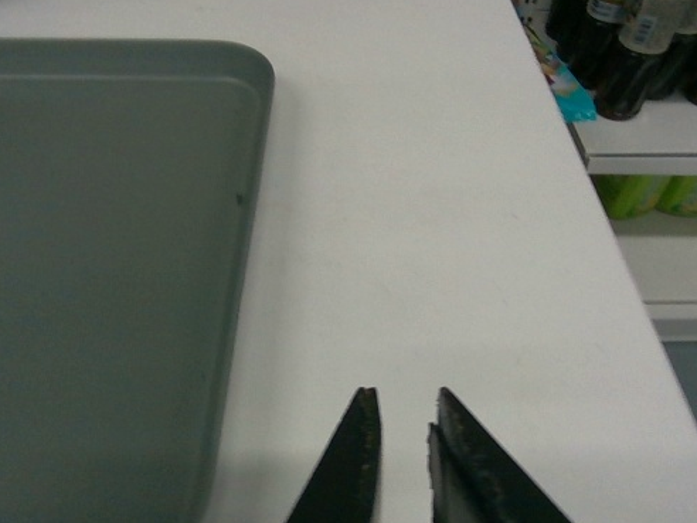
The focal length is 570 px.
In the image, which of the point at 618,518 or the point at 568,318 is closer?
the point at 618,518

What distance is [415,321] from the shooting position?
0.668ft

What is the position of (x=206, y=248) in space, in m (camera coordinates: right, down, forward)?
(-0.055, -0.005, 0.219)

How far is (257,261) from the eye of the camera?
22.0cm

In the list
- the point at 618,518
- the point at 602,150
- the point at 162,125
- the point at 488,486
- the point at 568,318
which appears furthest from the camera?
the point at 602,150

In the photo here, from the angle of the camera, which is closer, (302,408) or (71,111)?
(302,408)

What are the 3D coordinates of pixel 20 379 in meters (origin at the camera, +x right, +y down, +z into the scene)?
(-0.107, 0.039, 0.182)

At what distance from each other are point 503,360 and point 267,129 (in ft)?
0.463

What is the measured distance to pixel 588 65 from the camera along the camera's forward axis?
0.795 m

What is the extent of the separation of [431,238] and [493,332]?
48mm

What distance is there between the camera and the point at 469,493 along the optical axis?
0.077 m

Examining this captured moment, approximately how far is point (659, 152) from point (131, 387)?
0.765 meters

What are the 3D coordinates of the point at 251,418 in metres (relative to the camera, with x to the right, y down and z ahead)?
(-0.031, 0.050, 0.177)

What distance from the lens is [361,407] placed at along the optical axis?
0.089m

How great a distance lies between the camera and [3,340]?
0.630 ft

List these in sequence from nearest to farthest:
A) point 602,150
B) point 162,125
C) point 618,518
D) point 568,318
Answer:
point 618,518, point 568,318, point 162,125, point 602,150

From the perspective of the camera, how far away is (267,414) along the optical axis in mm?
178

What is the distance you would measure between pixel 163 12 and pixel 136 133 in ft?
0.417

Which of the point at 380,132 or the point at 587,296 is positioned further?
the point at 380,132

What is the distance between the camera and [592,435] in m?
0.178

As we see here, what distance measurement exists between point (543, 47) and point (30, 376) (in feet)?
2.380

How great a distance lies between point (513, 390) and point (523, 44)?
226mm

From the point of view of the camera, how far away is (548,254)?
8.92 inches
